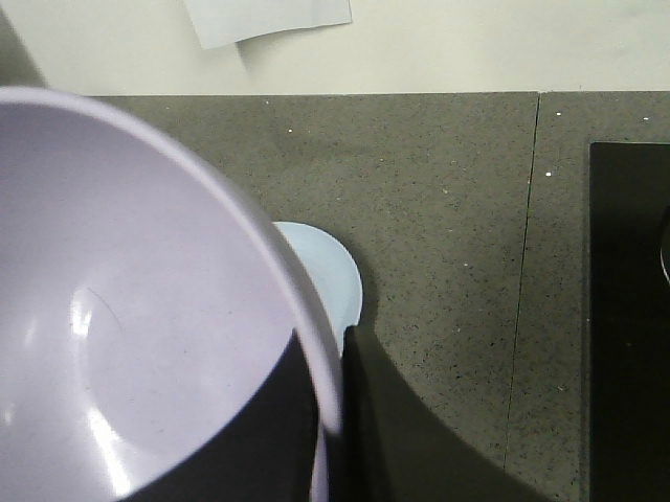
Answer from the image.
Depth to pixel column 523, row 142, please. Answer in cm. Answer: 62.8 cm
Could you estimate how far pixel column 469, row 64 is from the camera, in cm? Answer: 68.4 cm
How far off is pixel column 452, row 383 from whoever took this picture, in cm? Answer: 45.5 cm
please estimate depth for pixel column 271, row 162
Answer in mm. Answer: 712 mm
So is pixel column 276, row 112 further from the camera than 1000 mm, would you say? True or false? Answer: false
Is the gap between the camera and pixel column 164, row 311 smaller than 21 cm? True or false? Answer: true
